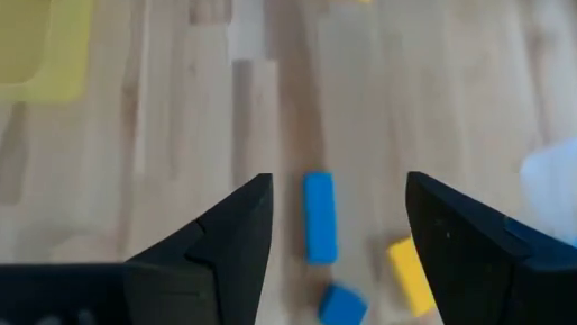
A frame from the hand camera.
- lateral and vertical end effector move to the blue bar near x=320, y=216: Left by 2 mm and down by 130 mm.
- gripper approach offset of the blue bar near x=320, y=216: 174 mm.
